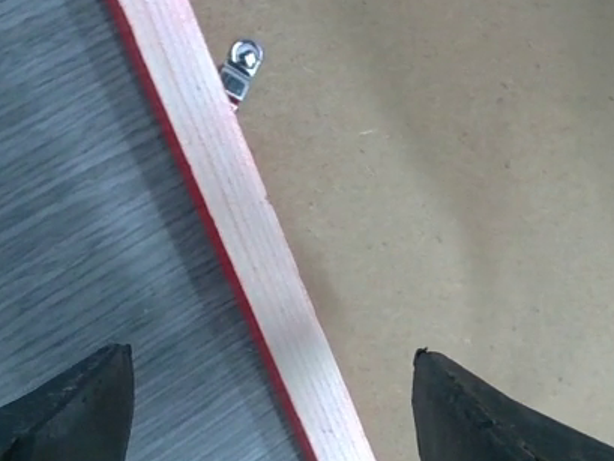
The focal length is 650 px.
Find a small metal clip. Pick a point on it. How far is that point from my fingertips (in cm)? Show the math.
Where the fingertips would meet: at (271, 361), depth ≈ 14.9 cm
Small metal clip: at (240, 68), depth ≈ 17.0 cm
Ahead = object depth - fingertip depth = 17.0 - 14.9 = 2.1 cm
Right of the fingertips ≈ -0.8 cm
Down from the fingertips ≈ -7.4 cm
Distance = √(ahead² + right² + down²) = √(2.1² + (-0.8)² + (-7.4)²) = 7.7 cm
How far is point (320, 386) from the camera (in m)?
0.185
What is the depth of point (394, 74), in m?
0.182
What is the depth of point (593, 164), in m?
0.205
